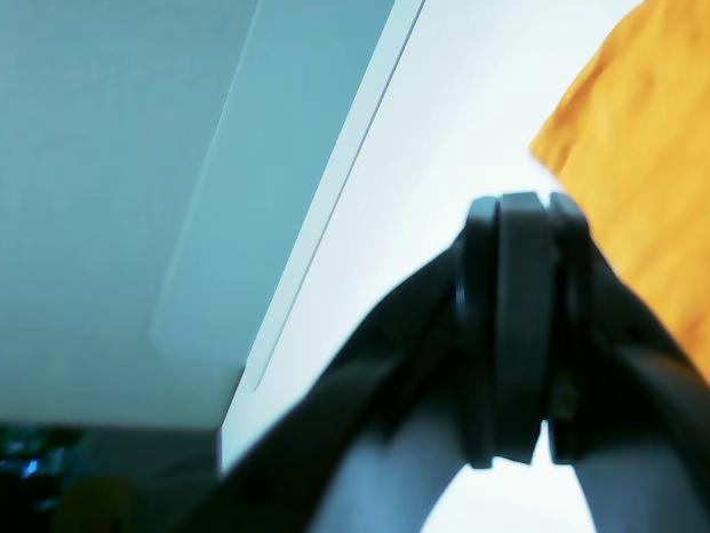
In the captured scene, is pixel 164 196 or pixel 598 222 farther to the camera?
pixel 164 196

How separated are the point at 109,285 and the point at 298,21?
28.2 cm

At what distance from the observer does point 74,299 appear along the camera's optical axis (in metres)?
0.61

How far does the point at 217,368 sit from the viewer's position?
2.197ft

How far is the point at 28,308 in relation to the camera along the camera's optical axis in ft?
2.01

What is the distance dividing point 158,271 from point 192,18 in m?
0.22

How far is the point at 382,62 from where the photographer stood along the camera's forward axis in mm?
488

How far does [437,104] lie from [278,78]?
166 mm

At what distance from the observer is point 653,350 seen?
7.5 cm

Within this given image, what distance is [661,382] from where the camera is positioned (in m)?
0.07

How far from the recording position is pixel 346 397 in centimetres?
7.5

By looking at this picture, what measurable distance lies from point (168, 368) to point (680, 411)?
25.18 inches

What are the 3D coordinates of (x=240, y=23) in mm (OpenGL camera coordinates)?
(-80, 180, -490)

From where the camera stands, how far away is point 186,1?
482 millimetres

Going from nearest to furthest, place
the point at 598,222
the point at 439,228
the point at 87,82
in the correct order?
the point at 598,222 < the point at 439,228 < the point at 87,82

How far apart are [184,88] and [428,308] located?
1.533ft

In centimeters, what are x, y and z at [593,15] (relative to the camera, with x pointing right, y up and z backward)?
(10.7, 11.5, -26.3)

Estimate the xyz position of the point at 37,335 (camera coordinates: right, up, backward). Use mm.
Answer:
(-266, -60, -627)

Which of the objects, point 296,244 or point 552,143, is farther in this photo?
point 296,244

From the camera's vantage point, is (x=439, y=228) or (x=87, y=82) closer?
(x=439, y=228)

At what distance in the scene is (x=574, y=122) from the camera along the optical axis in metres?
0.26

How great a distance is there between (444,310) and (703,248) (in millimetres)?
143

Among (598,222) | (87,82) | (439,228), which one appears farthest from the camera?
(87,82)
